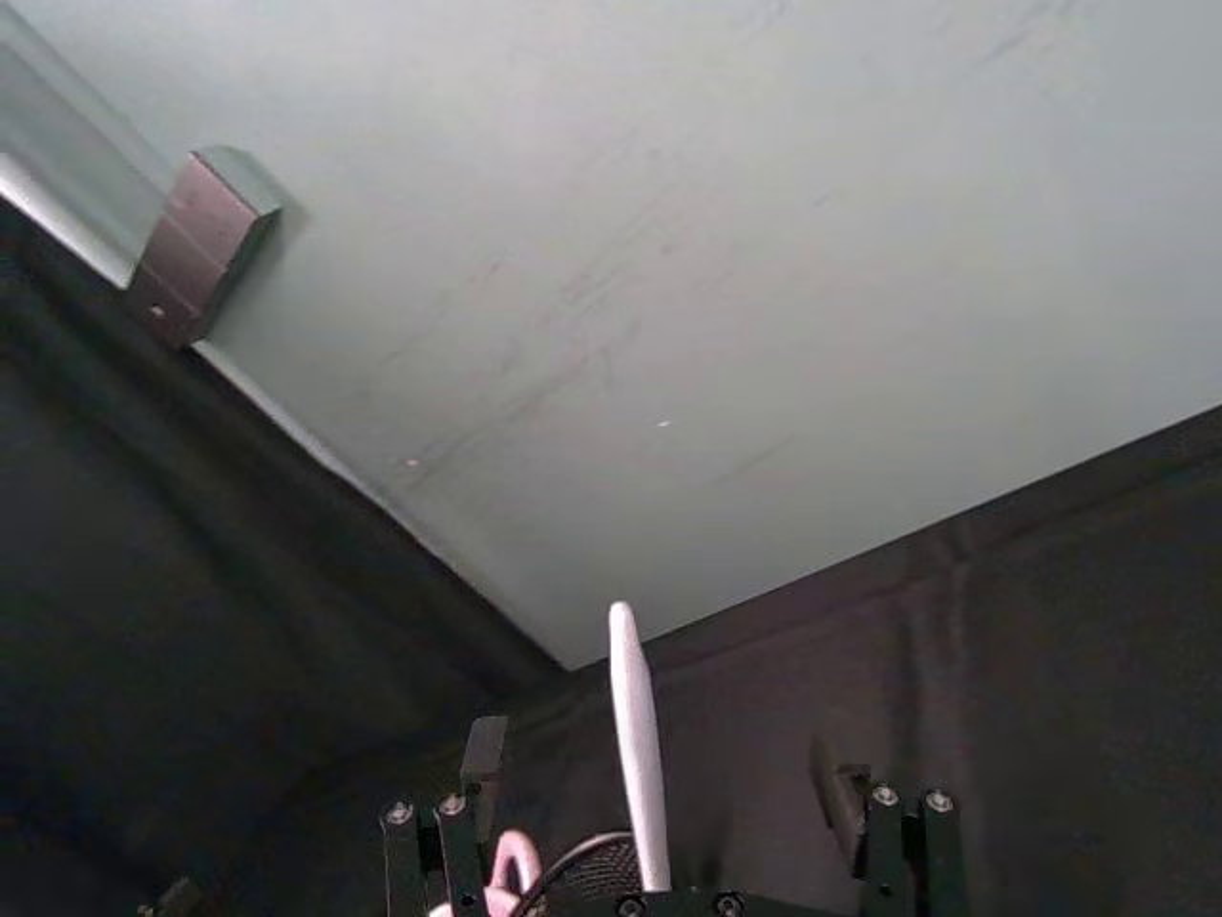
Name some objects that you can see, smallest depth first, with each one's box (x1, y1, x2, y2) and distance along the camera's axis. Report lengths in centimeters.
1. white plastic stick: [609, 602, 670, 892], 19.0 cm
2. black mesh basket: [512, 831, 642, 917], 25.8 cm
3. black curtain: [227, 409, 1222, 917], 30.8 cm
4. black curtain: [0, 204, 559, 894], 90.4 cm

